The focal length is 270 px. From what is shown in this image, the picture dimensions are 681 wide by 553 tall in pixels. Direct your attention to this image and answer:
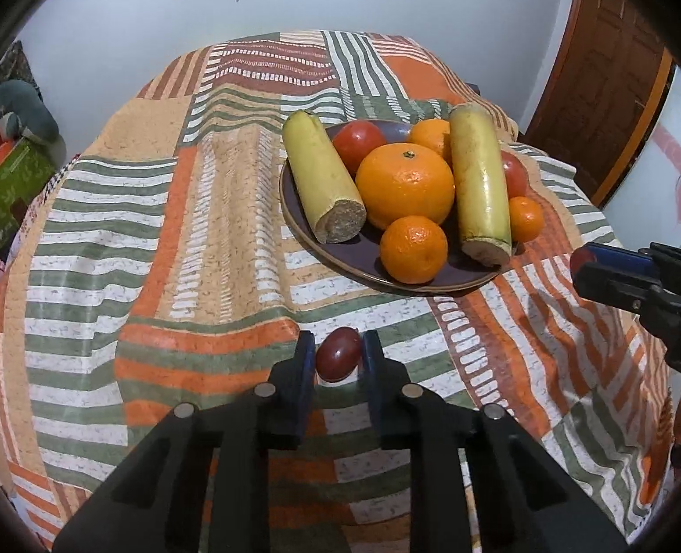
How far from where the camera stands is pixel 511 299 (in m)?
0.15

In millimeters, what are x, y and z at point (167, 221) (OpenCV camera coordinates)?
(-139, -43, 182)

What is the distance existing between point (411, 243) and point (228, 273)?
0.10m

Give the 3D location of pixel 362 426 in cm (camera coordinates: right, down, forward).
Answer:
(1.0, 6.8, 10.8)

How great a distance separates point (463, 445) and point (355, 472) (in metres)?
0.06

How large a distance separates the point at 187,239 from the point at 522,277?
24.3 centimetres

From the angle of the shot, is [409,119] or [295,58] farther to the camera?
[295,58]

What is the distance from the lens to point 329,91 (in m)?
0.28

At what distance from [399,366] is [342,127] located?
22.0 cm

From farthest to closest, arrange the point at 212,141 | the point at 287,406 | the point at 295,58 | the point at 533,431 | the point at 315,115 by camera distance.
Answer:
1. the point at 295,58
2. the point at 212,141
3. the point at 315,115
4. the point at 533,431
5. the point at 287,406

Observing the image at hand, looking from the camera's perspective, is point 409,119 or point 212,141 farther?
point 409,119

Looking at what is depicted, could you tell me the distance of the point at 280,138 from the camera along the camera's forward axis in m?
0.23

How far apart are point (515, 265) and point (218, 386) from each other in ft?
0.67

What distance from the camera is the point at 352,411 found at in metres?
0.11

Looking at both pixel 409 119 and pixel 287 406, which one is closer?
pixel 287 406

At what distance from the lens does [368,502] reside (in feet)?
0.28

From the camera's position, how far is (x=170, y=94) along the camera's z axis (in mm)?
237

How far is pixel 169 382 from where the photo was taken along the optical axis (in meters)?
0.11

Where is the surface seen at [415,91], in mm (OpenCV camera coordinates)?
(113, -278, 325)

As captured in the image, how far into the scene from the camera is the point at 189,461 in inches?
1.92

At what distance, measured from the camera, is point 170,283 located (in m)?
0.15

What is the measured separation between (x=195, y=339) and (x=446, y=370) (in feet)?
0.45

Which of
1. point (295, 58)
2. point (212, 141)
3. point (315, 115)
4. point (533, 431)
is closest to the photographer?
point (533, 431)
